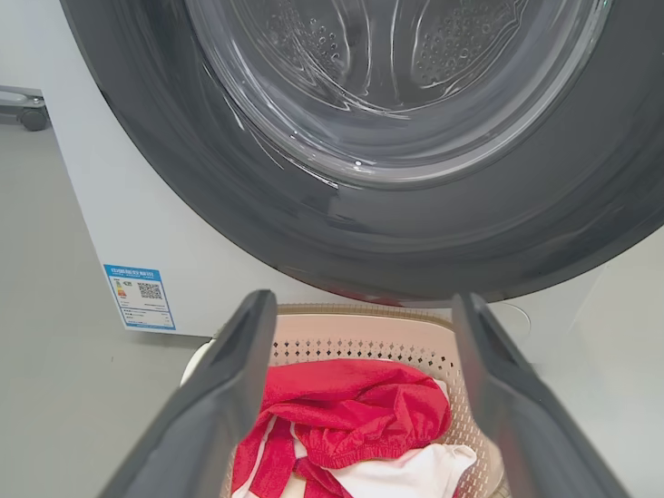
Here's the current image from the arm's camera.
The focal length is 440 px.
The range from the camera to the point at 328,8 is 38.1 centimetres.
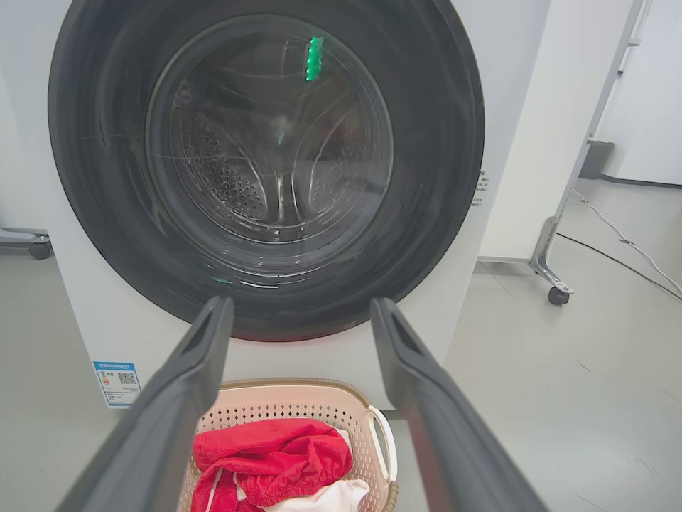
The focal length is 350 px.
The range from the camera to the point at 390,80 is 36.7 centimetres.
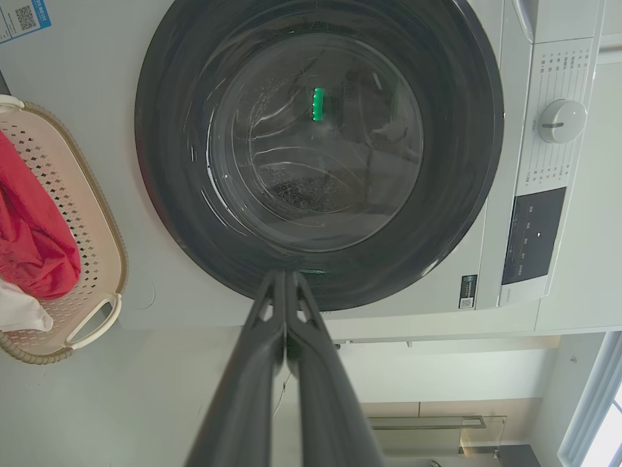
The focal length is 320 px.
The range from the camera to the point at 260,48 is 40.3 centimetres.
